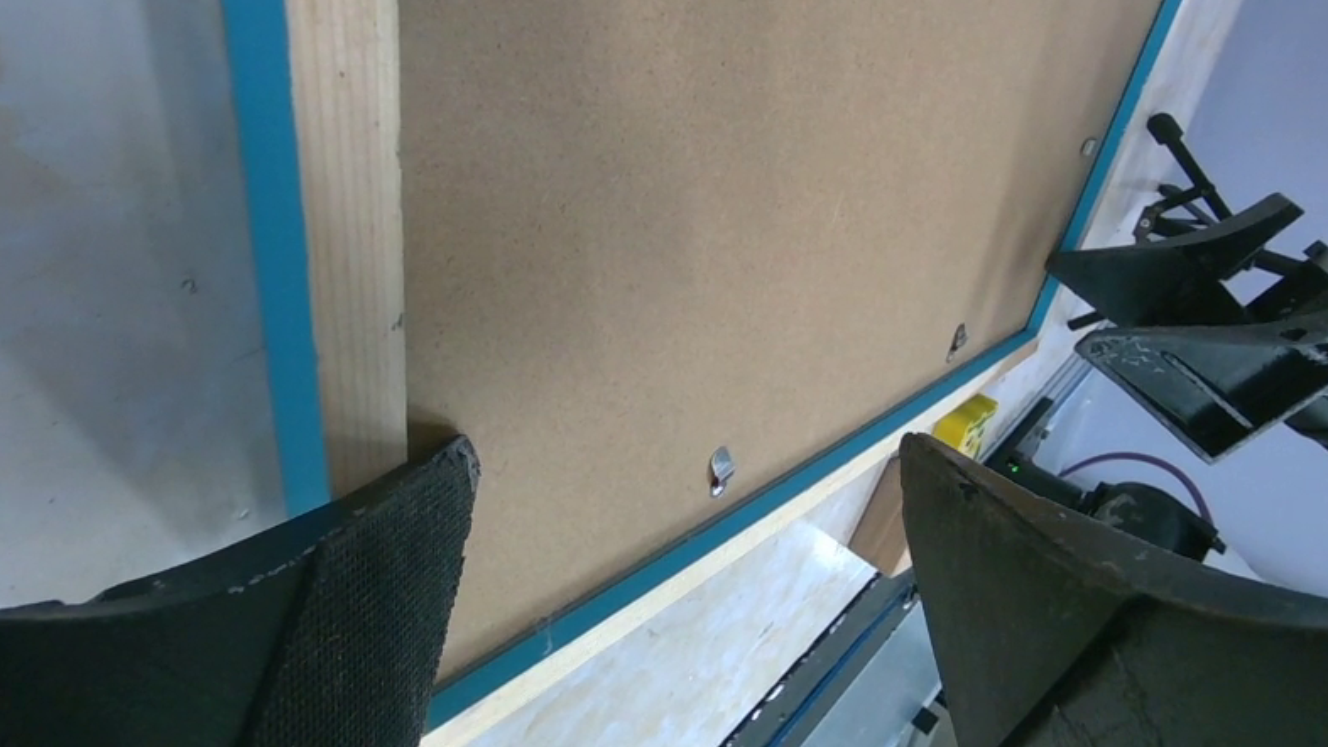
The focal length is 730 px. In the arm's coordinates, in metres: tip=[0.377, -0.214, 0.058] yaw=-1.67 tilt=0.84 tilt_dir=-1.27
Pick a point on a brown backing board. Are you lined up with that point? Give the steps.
Brown backing board: pixel (745, 164)
Spot straight below the gripper: (578, 384)
Offset right in the picture ≈ 0.055 m
Offset up in the picture ≈ 0.039 m
Picture right, in the arm's axes = (cos(yaw), sin(yaw)) = (cos(-1.67), sin(-1.67)) = (-0.099, -0.995)
Picture up, in the arm's axes = (-sin(yaw), cos(yaw)) = (0.995, -0.099)
Move = offset right * picture right + offset up * picture up = 0.055 * (-0.099, -0.995) + 0.039 * (0.995, -0.099) = (0.033, -0.059) m
New position = tip + move = (0.377, -0.214) + (0.033, -0.059) = (0.410, -0.273) m
Length of the move = sqrt(0.033^2 + (-0.059)^2) = 0.068 m
Lined up (within 0.02 m)? 0.068 >= 0.02, so no
